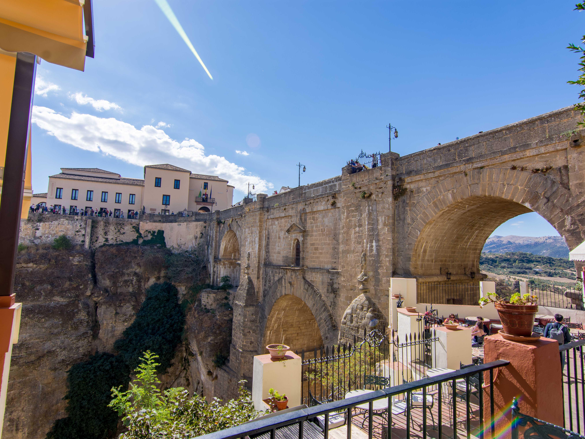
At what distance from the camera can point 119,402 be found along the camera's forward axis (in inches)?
338

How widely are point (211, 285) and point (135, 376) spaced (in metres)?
7.47

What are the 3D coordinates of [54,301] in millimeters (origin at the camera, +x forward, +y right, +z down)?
(23636, -16594, 5704)

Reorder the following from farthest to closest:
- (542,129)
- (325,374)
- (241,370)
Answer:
(241,370), (325,374), (542,129)

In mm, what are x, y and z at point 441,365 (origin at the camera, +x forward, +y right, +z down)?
(5995, 2785, 2715)

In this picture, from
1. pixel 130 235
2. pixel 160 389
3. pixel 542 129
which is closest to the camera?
pixel 542 129

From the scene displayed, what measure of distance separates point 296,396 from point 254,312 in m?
11.1

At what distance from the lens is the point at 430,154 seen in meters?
9.23

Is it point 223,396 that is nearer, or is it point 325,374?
point 325,374

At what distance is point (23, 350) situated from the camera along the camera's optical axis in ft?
69.7

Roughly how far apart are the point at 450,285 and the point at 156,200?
1187 inches

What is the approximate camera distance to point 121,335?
24359 mm

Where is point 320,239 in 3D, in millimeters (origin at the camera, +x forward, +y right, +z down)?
(13322, 1156, 802)

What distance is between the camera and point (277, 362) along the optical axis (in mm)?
6049

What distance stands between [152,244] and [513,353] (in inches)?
1199

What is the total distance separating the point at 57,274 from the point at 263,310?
58.7ft

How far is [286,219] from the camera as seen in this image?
15.6 m

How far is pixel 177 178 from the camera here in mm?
34390

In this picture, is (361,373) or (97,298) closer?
(361,373)

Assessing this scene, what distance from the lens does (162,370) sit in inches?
876

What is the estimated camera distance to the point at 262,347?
1638cm

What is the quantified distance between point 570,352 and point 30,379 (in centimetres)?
2748

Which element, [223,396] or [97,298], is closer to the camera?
[223,396]
